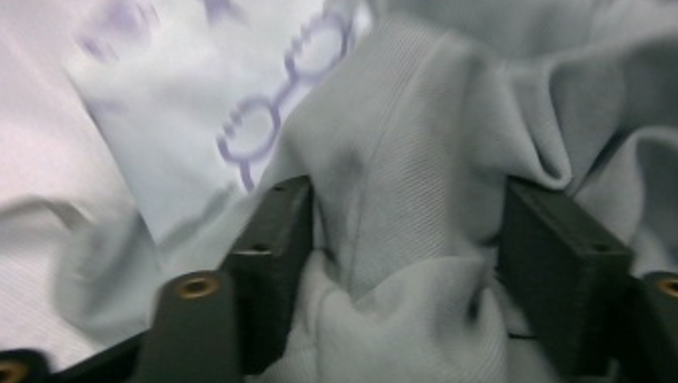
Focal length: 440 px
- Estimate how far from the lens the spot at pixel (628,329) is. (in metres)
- 0.064 m
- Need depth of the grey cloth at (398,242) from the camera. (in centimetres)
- 8.0 cm
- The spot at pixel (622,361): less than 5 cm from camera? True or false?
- false
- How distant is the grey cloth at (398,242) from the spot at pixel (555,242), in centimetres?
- 2.7 cm
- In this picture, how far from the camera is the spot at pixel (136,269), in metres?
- 0.119 m
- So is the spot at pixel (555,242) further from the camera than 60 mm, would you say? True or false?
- true
